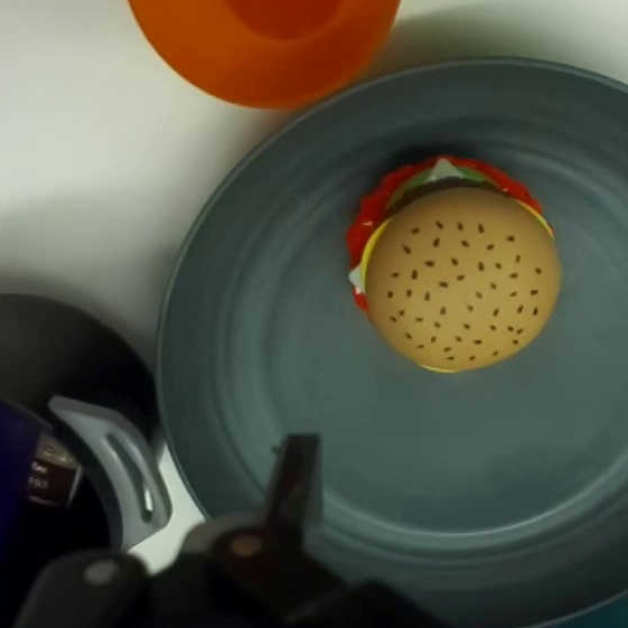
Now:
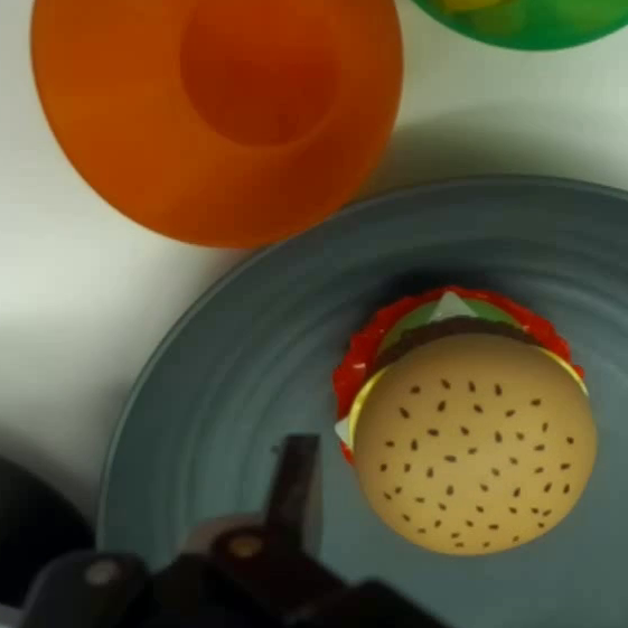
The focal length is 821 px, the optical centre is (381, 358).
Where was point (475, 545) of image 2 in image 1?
[463, 359]
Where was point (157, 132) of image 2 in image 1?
[203, 22]
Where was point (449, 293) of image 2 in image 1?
[442, 160]
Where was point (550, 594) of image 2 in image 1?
[528, 426]
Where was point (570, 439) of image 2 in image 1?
[538, 270]
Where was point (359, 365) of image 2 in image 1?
[368, 222]
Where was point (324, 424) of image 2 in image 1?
[339, 277]
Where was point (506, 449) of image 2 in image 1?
[487, 276]
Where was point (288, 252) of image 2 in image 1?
[310, 124]
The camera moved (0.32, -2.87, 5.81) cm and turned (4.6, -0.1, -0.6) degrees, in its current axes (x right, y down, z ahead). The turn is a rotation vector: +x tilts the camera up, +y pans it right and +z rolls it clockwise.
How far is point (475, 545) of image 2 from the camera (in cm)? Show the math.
Same point in image 1: (463, 359)
Lens distortion: small
Corrected for the turn = (463, 359) rotated by (-4.6, 0.1, 0.6) degrees = (464, 426)
Shift in y = 426 − 545 = -119 px
Pixels from centre = 426 − 358 = 68 px
Depth = (focal length × move down − pixels from centre × move ahead) ÷ shift = (821 × (-2.87) − 68 × 5.81) ÷ (-119) = (-2356.27 − 395.08) ÷ (-119) = -2751.35 ÷ (-119) = 23.1 cm
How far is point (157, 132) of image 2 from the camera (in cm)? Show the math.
Same point in image 1: (203, 22)
Lens distortion: small
Corrected for the turn = (203, 22) rotated by (-4.6, 0.1, 0.6) degrees = (213, 95)
Shift in x = 213 − 157 = 56 px
Pixels from centre = 213 − 381 = -168 px
Depth = (focal length × move right − pixels from centre × move ahead) ÷ shift = (821 × 0.32 − (-168) × 5.81) ÷ 56 = (262.72 − (-976.08)) ÷ 56 = 1238.8 ÷ 56 = 22.1 cm
